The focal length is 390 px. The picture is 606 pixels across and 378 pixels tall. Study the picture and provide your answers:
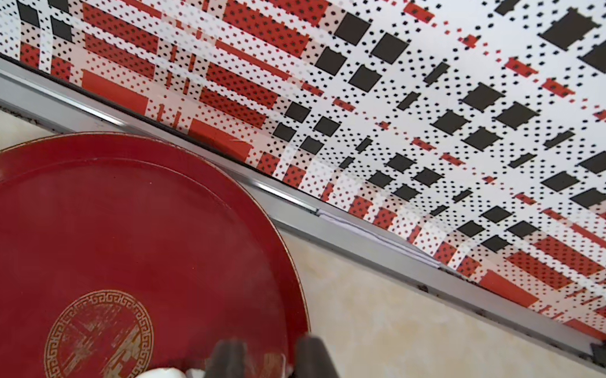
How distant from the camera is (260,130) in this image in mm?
386

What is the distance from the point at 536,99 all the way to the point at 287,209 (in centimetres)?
22.6

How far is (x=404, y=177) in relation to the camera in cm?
39.7

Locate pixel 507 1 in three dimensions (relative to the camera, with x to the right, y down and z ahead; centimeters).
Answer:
(12.2, -10.6, 23.7)

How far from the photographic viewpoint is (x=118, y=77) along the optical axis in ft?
1.168

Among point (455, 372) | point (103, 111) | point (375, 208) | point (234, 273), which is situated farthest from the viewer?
point (375, 208)

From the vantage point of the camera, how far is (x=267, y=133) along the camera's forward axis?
389 millimetres

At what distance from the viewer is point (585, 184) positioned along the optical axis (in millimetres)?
349

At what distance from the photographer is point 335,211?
1.412ft

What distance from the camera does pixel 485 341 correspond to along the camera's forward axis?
0.419 m

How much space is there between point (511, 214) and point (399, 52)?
20.9 cm

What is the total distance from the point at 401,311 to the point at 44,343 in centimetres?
29.9

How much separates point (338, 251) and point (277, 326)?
103mm

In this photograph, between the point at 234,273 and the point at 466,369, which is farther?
the point at 466,369

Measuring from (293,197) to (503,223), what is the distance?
210 millimetres

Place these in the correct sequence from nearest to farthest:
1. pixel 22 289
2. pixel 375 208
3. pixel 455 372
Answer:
pixel 22 289 < pixel 455 372 < pixel 375 208

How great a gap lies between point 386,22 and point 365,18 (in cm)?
1.5

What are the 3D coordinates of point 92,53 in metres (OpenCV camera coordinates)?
(-0.199, -0.120, 0.340)

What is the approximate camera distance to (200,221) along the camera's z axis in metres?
0.336

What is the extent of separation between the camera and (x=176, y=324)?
0.975 ft

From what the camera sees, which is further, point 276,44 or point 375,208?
point 375,208

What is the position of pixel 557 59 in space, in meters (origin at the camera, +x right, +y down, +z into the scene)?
(0.163, -0.080, 0.263)

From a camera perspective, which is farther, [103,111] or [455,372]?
[455,372]
